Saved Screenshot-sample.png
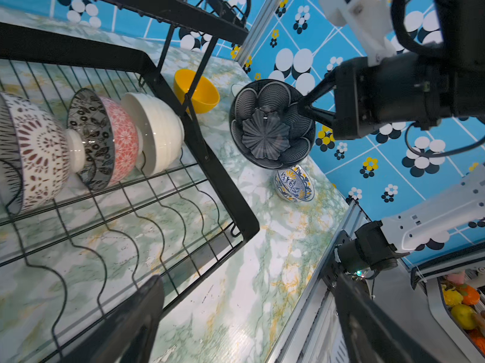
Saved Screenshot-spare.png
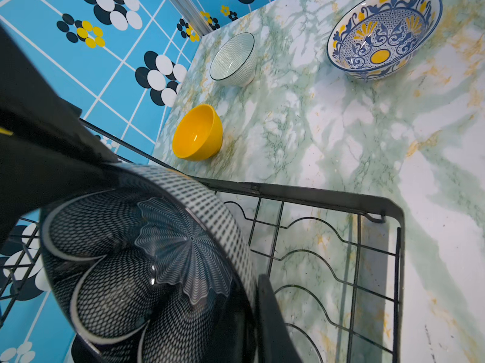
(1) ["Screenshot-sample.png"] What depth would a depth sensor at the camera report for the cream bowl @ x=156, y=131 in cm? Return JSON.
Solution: {"result_cm": 26.6}
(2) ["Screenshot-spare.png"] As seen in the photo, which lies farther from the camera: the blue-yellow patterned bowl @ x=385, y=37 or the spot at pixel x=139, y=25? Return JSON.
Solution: {"result": "spot at pixel x=139, y=25"}
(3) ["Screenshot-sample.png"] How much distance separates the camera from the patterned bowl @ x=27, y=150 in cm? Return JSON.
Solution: {"result_cm": 17.7}
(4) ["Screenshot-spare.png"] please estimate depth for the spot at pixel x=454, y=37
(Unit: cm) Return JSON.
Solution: {"result_cm": 23.4}
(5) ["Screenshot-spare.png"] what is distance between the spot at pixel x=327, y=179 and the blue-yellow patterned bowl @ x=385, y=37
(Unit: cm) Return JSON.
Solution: {"result_cm": 20.5}
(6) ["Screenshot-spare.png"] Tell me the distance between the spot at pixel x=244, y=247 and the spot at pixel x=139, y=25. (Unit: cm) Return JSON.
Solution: {"result_cm": 70.7}
